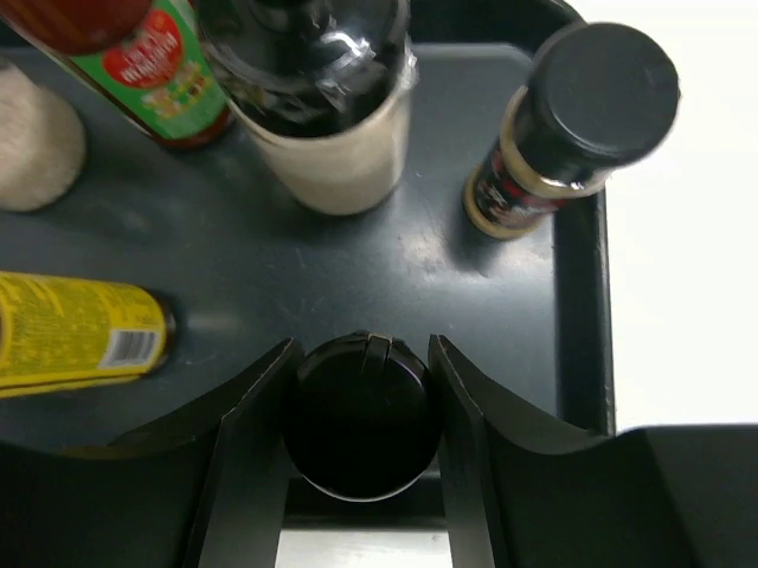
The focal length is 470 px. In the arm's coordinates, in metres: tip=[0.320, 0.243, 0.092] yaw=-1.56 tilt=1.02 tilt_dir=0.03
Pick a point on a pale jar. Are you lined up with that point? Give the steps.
Pale jar: pixel (333, 113)
Spot straight below the gripper: (365, 348)
Gap right in the picture ≈ -0.005 m
Gap up in the picture ≈ 0.063 m
Picture right, in the arm's axes = (cos(yaw), sin(yaw)) = (cos(-1.56), sin(-1.56)) = (0.011, -1.000)
Picture up, in the arm's axes = (-sin(yaw), cos(yaw)) = (1.000, 0.011)
Move = gap right × picture right + gap up × picture up = -0.005 × (0.011, -1.000) + 0.063 × (1.000, 0.011) = (0.063, 0.006) m
New position = tip + move = (0.320, 0.243) + (0.063, 0.006) = (0.383, 0.249) m
Length of the move = √(0.063² + 0.006²) = 0.063 m
Lined up (within 0.02 m)? 0.063 ≥ 0.02, so no
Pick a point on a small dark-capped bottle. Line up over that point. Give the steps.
Small dark-capped bottle: pixel (579, 118)
Spot straight below the gripper: (365, 348)
Gap right in the picture ≈ 0.058 m
Gap up in the picture ≈ 0.054 m
Picture right, in the arm's axes = (cos(yaw), sin(yaw)) = (cos(-1.56), sin(-1.56)) = (0.011, -1.000)
Picture up, in the arm's axes = (-sin(yaw), cos(yaw)) = (1.000, 0.011)
Move = gap right × picture right + gap up × picture up = 0.058 × (0.011, -1.000) + 0.054 × (1.000, 0.011) = (0.055, -0.057) m
New position = tip + move = (0.320, 0.243) + (0.055, -0.057) = (0.375, 0.186) m
Length of the move = √(0.055² + (-0.057)²) = 0.079 m
Lined up to begin with (within 0.02 m)? 0.079 ≥ 0.02, so no
